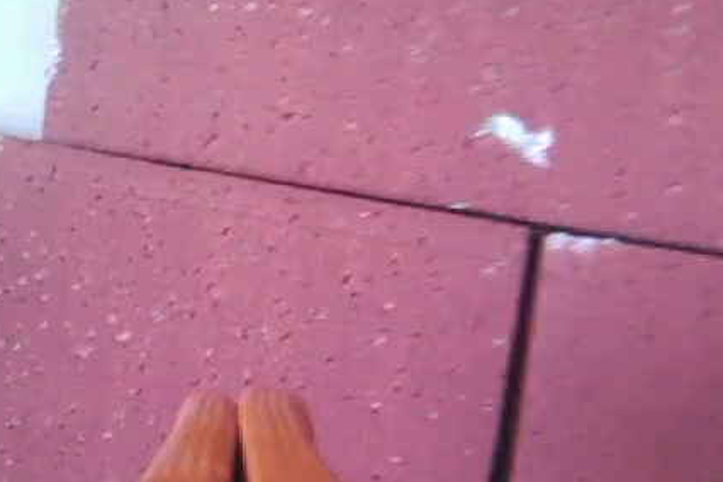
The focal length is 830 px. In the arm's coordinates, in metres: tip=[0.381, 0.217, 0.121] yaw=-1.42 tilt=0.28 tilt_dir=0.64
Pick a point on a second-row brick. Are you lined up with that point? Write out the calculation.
Second-row brick: pixel (128, 318)
Going straight down, the gripper lands at: (283, 323)
Error right in the picture ~ -0.039 m
Error up in the picture ~ -0.001 m
Picture right, in the arm's axes = (cos(yaw), sin(yaw)) = (cos(-1.42), sin(-1.42)) = (0.150, -0.989)
Picture up, in the arm's axes = (-sin(yaw), cos(yaw)) = (0.989, 0.150)
Move = error right * picture right + error up * picture up = -0.039 * (0.150, -0.989) + (-0.001) * (0.989, 0.150) = (-0.007, 0.038) m
New position = tip + move = (0.381, 0.217) + (-0.007, 0.038) = (0.374, 0.255) m
Distance to move = sqrt((-0.007)**2 + 0.038**2) = 0.039 m
Lined up (within 0.02 m)? 0.039 >= 0.02, so no
